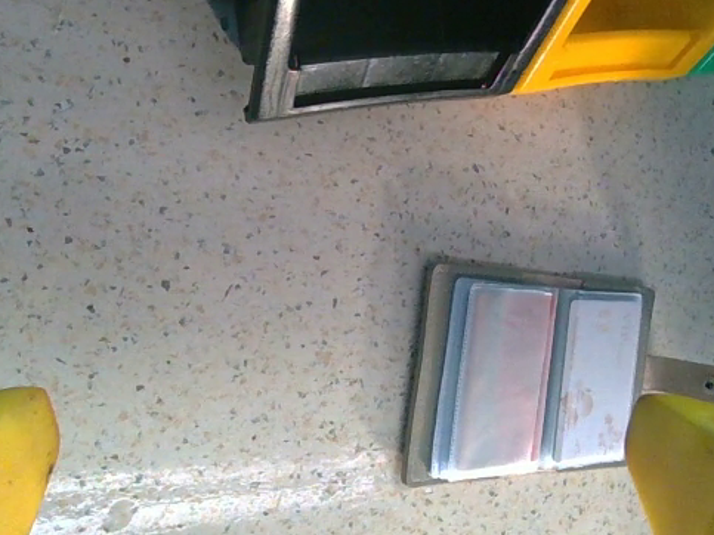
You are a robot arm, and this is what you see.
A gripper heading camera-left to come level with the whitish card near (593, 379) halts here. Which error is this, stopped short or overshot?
overshot
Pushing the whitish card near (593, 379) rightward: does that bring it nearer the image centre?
no
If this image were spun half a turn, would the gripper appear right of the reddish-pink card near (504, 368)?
yes
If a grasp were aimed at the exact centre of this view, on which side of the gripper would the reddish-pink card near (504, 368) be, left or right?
right
